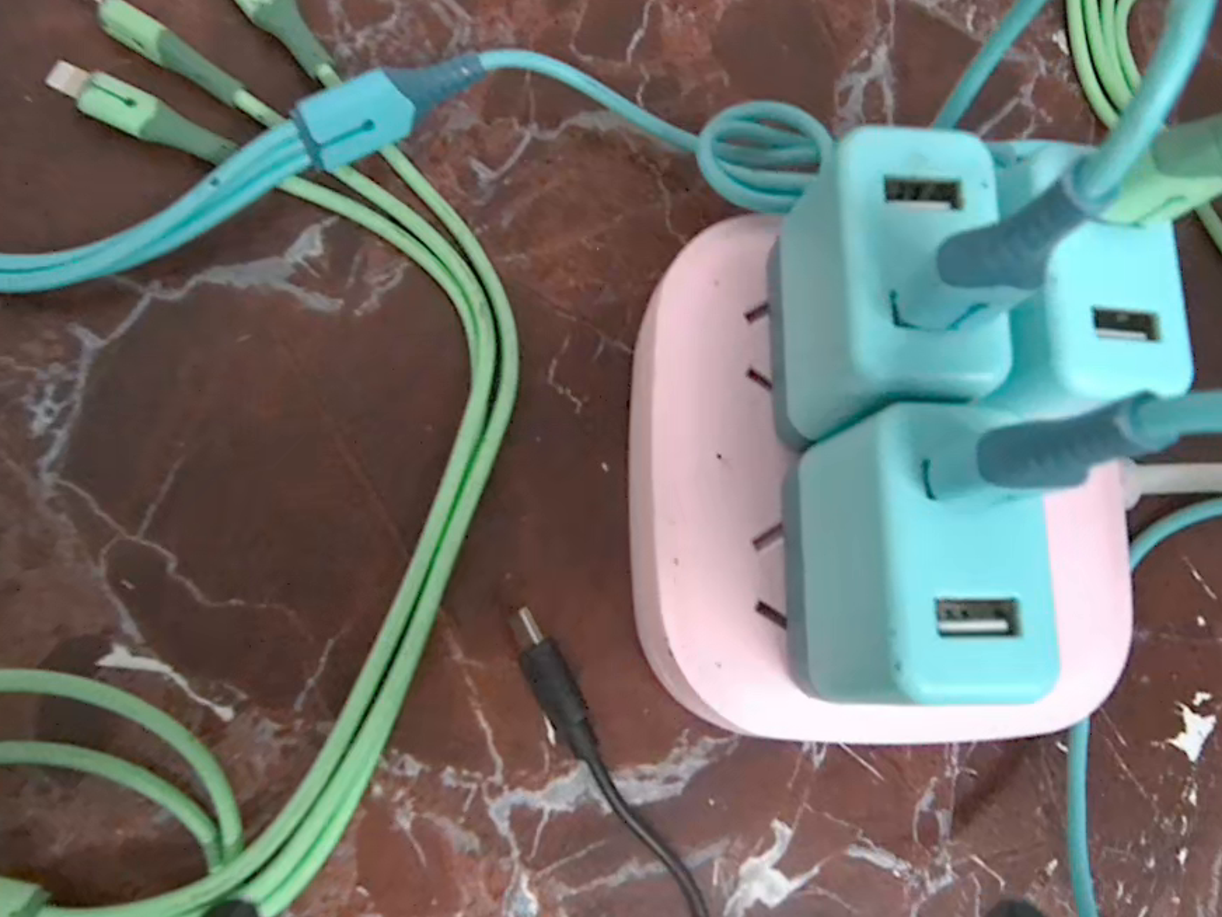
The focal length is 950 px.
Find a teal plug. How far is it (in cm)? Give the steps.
Position in the image: (905, 187)
Endpoints: (870, 127), (895, 401)
Size in pixels = √((895 − 870)² + (401 − 127)²) = 275 px
Real size ≈ 4.0 cm
Distance = focal length × real size / size in pixels = 950 × 4.0 / 275 = 13.8 cm
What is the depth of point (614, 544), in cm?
20.4
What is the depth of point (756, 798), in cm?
19.7
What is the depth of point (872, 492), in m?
0.138
